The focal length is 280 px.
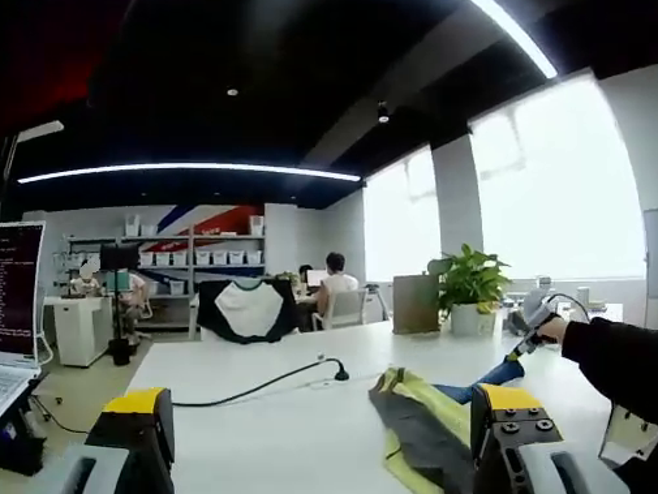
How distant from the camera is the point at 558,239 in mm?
1810

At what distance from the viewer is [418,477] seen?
0.24 meters

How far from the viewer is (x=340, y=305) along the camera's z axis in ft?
9.42

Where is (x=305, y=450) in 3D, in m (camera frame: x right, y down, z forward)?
(-0.034, 0.300, 0.323)

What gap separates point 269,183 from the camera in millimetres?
5022

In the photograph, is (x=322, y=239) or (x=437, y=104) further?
(x=322, y=239)

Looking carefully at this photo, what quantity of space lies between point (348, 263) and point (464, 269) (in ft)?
13.65

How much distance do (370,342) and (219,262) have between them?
445.1cm

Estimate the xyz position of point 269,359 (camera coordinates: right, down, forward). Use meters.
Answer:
(-0.193, 0.358, 0.812)

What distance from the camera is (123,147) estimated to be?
295.7 cm

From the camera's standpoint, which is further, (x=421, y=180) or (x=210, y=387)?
(x=421, y=180)

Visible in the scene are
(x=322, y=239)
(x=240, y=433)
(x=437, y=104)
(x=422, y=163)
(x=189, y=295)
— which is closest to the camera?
(x=240, y=433)

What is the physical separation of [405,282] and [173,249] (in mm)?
4803

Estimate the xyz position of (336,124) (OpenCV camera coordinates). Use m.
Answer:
(0.099, -1.499, 3.110)

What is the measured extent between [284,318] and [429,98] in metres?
2.73

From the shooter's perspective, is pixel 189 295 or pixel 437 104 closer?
pixel 437 104

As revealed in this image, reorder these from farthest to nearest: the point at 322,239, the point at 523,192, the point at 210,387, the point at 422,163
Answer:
the point at 322,239, the point at 422,163, the point at 523,192, the point at 210,387

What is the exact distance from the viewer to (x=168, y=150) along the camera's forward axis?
337.4 cm

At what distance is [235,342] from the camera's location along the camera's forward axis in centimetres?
101.4

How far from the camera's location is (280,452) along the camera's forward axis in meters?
0.31

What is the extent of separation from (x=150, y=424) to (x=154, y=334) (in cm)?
501.5

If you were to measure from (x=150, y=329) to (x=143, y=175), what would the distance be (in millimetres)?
2757

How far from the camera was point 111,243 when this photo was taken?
406.7 cm
